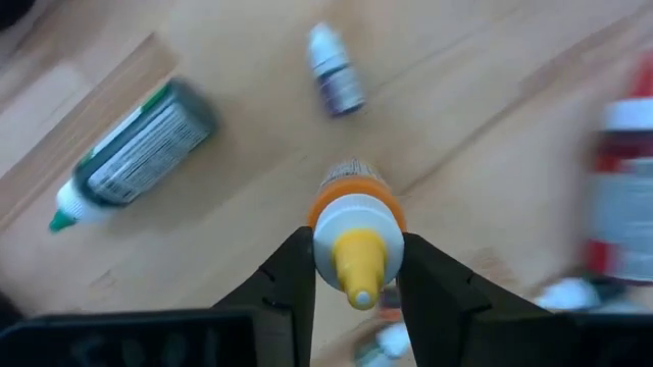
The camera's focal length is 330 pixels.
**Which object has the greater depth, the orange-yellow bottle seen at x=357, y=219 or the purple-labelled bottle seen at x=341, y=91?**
The purple-labelled bottle.

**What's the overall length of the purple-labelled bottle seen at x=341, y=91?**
4.9 cm.

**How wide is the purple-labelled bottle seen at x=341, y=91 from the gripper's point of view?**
1.9 cm.

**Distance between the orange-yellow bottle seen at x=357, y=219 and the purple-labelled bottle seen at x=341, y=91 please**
9.7 cm.

